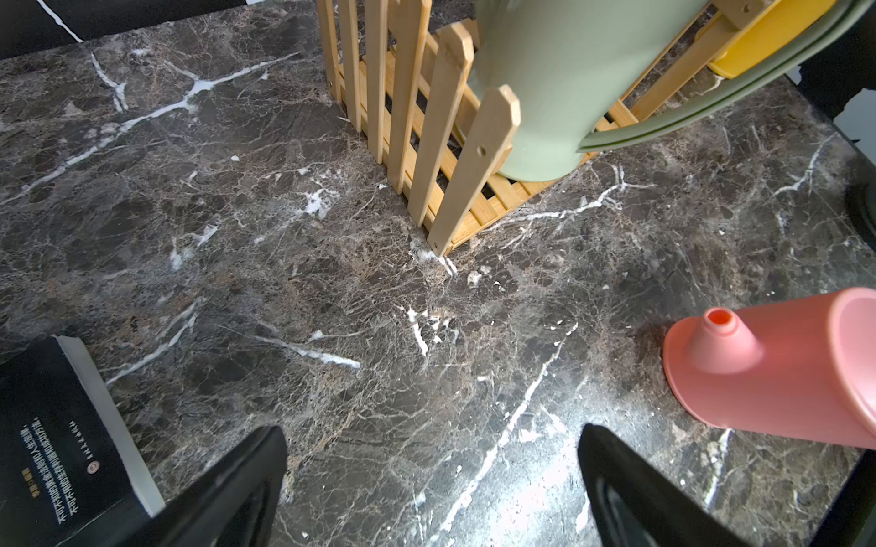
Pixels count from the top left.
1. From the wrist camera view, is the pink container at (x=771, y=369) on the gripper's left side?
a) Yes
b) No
b)
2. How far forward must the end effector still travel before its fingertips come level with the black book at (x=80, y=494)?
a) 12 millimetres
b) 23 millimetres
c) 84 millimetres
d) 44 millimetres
d)
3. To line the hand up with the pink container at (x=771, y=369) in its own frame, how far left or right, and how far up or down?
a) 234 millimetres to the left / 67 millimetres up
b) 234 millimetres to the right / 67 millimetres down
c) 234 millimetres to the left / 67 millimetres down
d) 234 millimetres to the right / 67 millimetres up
b)
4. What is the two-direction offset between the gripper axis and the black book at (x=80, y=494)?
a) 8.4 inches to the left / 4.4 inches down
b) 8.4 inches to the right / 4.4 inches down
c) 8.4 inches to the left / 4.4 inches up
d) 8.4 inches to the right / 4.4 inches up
a)
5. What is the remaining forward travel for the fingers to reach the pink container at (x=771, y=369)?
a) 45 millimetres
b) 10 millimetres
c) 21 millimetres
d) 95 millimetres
d)
